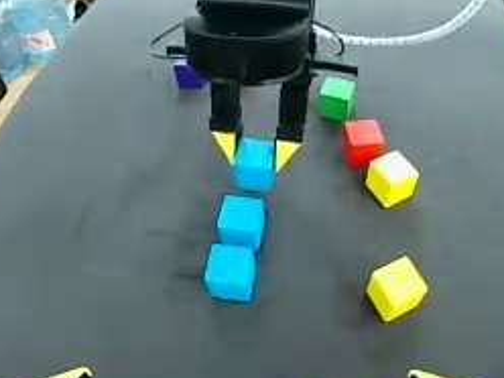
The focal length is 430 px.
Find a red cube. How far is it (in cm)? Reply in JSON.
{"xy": [364, 145], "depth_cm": 35.7}
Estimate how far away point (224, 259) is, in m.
0.310
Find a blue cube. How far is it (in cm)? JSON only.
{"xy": [230, 271], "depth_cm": 30.4}
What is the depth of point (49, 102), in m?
0.486
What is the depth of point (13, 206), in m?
0.396
